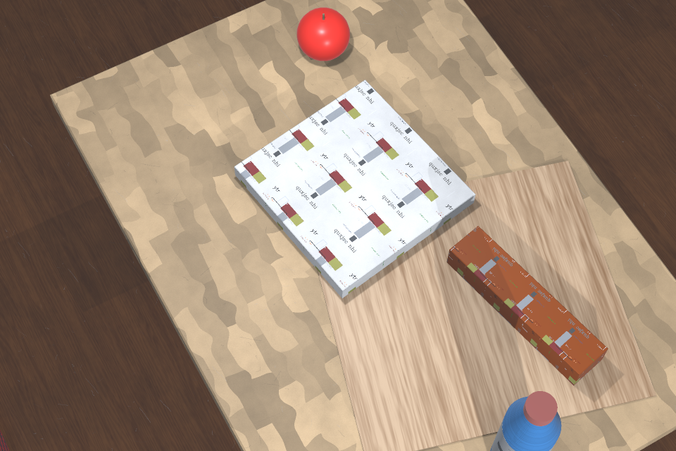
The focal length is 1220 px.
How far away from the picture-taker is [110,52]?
2329 millimetres

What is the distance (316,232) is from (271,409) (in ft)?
0.682

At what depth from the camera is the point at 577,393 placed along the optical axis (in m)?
1.311

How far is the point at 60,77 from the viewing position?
2.302 meters

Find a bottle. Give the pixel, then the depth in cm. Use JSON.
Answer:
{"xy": [529, 425], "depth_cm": 114.4}

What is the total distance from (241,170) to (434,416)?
14.18 inches

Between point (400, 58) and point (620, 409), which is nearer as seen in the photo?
point (620, 409)

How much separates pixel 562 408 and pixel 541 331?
0.279 ft

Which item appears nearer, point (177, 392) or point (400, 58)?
point (400, 58)

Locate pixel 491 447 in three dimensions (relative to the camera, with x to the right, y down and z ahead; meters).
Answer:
(0.160, 0.231, 1.267)

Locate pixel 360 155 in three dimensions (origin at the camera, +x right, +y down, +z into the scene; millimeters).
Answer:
(26, -82, 1418)

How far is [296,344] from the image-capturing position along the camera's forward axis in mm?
1335

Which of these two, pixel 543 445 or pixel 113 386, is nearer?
pixel 543 445

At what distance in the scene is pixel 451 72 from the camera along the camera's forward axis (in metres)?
1.503

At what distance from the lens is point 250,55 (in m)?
1.511

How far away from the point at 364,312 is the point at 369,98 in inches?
10.62

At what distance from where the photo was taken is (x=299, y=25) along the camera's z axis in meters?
1.478

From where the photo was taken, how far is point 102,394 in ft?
6.604
